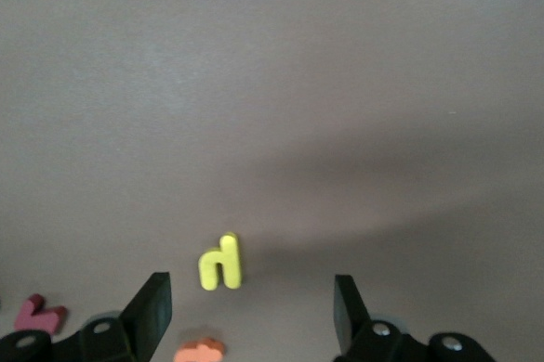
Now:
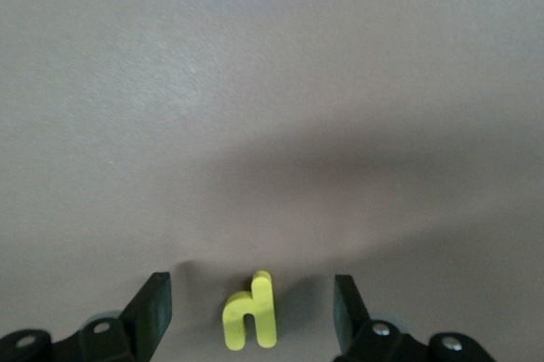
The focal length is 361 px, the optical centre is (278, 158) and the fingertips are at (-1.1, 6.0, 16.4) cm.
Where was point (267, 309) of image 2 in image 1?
[233, 259]
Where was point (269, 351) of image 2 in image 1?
[234, 291]
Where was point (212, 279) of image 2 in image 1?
[192, 237]
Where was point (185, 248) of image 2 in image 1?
[172, 213]
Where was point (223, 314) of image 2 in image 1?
[199, 262]
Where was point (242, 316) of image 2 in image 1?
[214, 265]
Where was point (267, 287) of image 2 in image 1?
[233, 243]
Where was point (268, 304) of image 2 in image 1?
[233, 256]
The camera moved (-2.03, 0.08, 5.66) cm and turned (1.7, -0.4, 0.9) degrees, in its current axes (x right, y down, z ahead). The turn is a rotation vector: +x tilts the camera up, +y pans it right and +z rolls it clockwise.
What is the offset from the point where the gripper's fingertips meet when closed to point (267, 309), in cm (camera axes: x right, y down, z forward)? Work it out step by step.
Match in image 1: (233, 259)
Lens distortion: small
Without the rotation = (233, 259) rotated by (-1.7, 0.4, -0.9) degrees = (237, 271)
Shift in y = 271 - 309 = -38 px
Pixels from centre = 271 - 158 = 113 px
Depth = (focal length · move down - pixels from centre · move ahead) / shift = (361 · 0.08 - 113 · 5.66) / (-38) = (28.88 - 639.58) / (-38) = -610.7 / (-38) = 16.1 cm
Right of the camera = (x - centre x) · depth / focal length = (267 - 278) · 16.1 / 361 = -0.5 cm
Down from the camera = (y - centre y) · depth / focal length = (309 - 158) · 16.1 / 361 = 6.7 cm
From the fingertips = (right, down, depth) - fingertips = (-0.5, 6.7, 16.1) - (-1.1, 6.0, 16.4) = (0.6, 0.7, -0.3) cm
Between the fingers? yes
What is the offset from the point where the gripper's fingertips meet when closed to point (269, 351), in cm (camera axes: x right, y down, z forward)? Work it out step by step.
Match in image 1: (234, 291)
Lens distortion: small
Without the rotation = (234, 291) rotated by (-1.7, 0.4, -0.9) degrees = (238, 304)
Shift in y = 304 - 351 = -47 px
Pixels from centre = 304 - 158 = 146 px
Depth = (focal length · move down - pixels from centre · move ahead) / shift = (361 · 0.08 - 146 · 5.66) / (-47) = (28.88 - 826.36) / (-47) = -797.48 / (-47) = 17.0 cm
Right of the camera = (x - centre x) · depth / focal length = (269 - 278) · 17.0 / 361 = -0.4 cm
Down from the camera = (y - centre y) · depth / focal length = (351 - 158) · 17.0 / 361 = 9.1 cm
From the fingertips = (right, down, depth) - fingertips = (-0.4, 9.1, 17.0) - (-1.1, 6.0, 16.4) = (0.7, 3.1, 0.6) cm
Between the fingers? no
